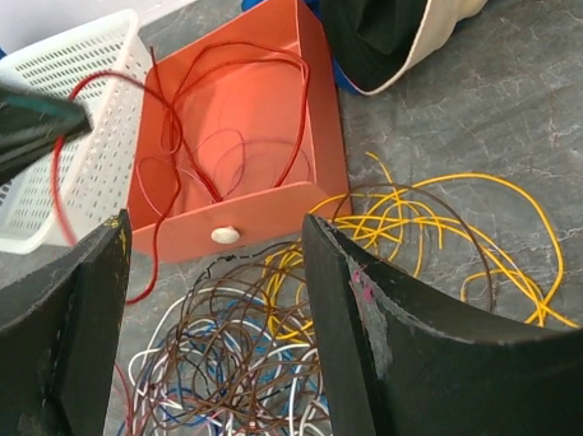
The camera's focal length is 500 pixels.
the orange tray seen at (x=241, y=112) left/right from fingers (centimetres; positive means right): 2.2
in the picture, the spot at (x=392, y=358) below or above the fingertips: below
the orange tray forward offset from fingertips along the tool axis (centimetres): 26.7
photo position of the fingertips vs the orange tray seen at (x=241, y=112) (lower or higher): lower
